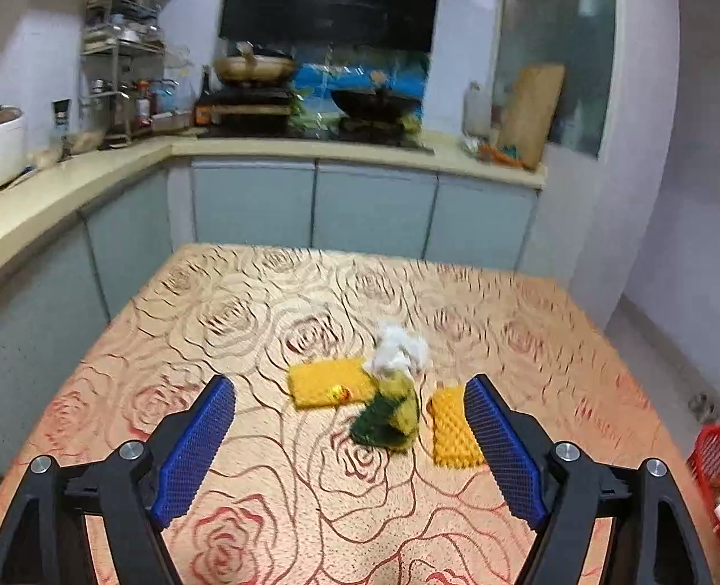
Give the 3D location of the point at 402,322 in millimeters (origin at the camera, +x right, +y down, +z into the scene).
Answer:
(50, 35, 407)

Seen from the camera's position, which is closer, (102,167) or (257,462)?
(257,462)

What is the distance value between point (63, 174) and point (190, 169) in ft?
1.312

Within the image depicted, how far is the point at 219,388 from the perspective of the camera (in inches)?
3.87

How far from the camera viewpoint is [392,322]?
405 millimetres

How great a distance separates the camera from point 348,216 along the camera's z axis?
1017 mm

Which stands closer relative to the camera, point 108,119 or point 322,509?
point 322,509

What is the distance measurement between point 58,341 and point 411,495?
56.6 centimetres

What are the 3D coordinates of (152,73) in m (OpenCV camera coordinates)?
(-0.838, -0.898, 1.035)

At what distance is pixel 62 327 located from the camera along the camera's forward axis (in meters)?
0.424

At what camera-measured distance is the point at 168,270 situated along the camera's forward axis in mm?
446

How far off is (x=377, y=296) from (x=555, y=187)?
86.3 cm

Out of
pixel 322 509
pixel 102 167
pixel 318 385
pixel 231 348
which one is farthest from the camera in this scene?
pixel 102 167

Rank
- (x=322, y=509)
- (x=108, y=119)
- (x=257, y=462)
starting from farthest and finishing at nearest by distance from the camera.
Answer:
1. (x=108, y=119)
2. (x=257, y=462)
3. (x=322, y=509)

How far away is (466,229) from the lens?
109.1cm

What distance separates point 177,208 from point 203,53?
76.5 centimetres

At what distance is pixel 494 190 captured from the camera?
1.030 metres

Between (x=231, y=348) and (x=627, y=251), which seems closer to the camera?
(x=231, y=348)

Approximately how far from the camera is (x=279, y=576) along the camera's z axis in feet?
0.516

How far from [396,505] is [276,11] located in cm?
148.3

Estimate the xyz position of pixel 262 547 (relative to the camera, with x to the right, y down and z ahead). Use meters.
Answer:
(-0.060, 0.163, 0.173)

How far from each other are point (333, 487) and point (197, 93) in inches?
59.16

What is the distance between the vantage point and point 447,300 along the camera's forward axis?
0.464 meters
